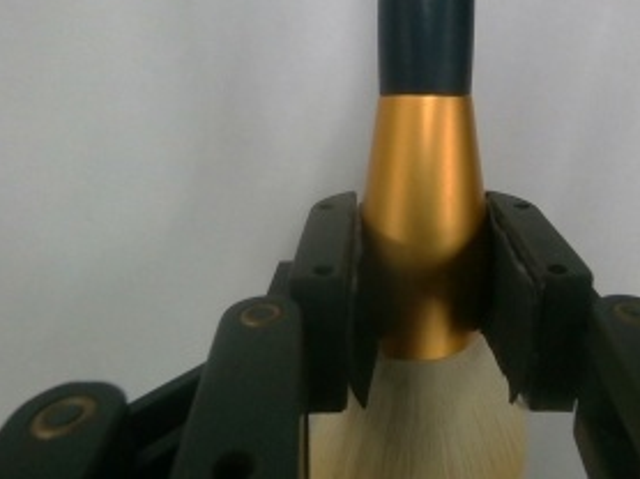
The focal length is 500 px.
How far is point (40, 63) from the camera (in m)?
0.126
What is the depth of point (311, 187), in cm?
13.9
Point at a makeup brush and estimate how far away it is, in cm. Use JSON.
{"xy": [438, 427], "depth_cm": 8.0}
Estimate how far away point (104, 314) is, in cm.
12.6
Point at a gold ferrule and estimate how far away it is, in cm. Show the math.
Position in the image: (424, 254)
Endpoints: (424, 95), (424, 358)
Size in the image = 358 − 95 = 263 px
Real size ≈ 4.2 cm
Depth = focal length × real size / size in the image = 500 × 4.2 / 263 = 8.0 cm
